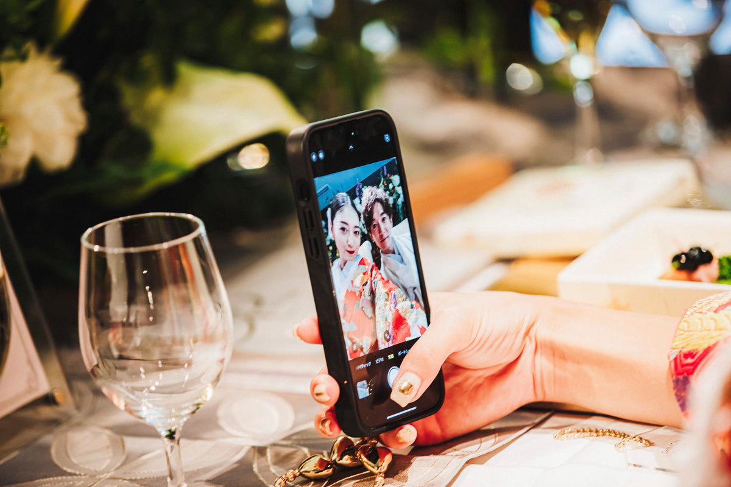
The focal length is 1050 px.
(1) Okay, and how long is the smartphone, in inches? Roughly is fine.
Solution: ~6 in.
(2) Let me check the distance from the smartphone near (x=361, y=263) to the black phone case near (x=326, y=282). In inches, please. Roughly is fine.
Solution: ~1 in.
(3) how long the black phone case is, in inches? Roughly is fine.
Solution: ~6 in.
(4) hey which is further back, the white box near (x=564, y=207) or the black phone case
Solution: The white box.
